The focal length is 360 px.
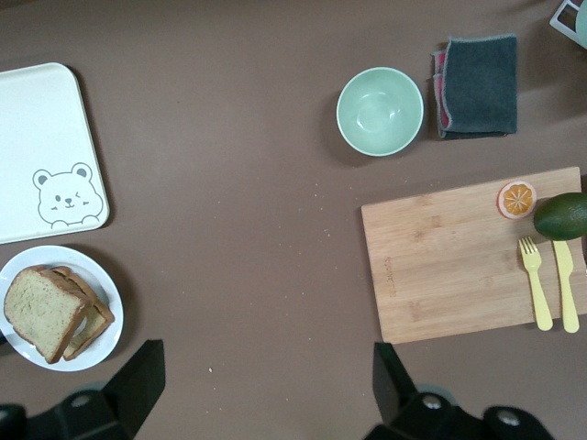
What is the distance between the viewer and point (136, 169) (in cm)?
58.0

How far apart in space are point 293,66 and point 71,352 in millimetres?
602

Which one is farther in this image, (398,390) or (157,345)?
(157,345)

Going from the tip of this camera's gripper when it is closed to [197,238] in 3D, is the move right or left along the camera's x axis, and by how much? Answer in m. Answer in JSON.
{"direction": "left", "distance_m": 0.153}

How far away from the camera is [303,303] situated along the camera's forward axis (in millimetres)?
600

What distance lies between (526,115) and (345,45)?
29.5 centimetres

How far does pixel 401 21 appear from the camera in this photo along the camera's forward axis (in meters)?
0.52

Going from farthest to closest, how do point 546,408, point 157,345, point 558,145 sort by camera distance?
1. point 546,408
2. point 558,145
3. point 157,345

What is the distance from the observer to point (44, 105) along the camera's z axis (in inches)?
22.35

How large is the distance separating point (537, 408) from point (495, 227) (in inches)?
13.11

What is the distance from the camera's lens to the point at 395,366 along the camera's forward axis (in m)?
0.13

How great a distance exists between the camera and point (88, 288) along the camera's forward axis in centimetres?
59.5

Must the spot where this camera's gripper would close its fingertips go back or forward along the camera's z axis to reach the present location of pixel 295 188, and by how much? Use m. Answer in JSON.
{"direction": "forward", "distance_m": 0.406}

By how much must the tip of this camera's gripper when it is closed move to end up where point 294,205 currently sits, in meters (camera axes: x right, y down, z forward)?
(0.009, -0.085, 0.410)

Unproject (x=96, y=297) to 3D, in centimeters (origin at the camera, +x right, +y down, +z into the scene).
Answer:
(-33.6, 12.8, 59.5)

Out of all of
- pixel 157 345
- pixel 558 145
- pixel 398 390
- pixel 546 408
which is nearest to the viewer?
pixel 398 390

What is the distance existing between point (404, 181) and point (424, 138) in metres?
0.07

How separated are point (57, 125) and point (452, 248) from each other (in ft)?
2.18

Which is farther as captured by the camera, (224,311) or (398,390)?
(224,311)

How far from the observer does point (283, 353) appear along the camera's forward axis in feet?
2.03

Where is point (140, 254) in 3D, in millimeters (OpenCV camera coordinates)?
(-265, 56, 604)

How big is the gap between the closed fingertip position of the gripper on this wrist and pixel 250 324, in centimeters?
46.8

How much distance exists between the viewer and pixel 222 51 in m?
0.54

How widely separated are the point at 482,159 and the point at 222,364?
553 mm

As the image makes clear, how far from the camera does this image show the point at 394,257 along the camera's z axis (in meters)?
0.56

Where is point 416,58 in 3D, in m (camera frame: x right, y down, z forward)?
(0.181, -0.244, 0.527)
